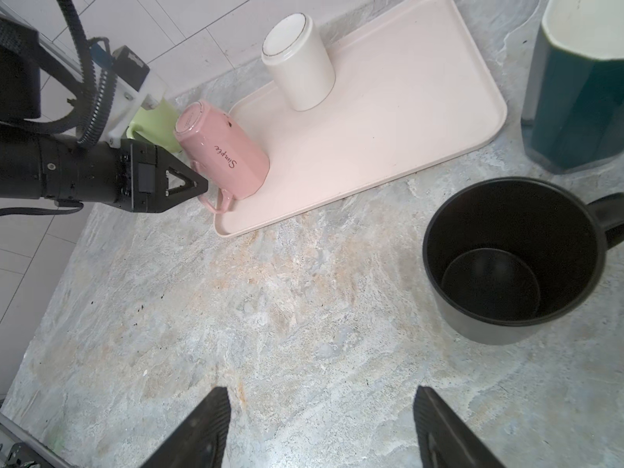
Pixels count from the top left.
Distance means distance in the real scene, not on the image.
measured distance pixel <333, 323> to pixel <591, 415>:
19.8cm
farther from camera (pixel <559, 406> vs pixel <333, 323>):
pixel <333, 323>
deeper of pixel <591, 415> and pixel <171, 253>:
pixel <171, 253>
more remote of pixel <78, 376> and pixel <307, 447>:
pixel <78, 376>
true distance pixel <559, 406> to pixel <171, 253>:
50.4cm
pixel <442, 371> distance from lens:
20.8cm
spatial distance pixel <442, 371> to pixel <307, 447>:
14.1cm
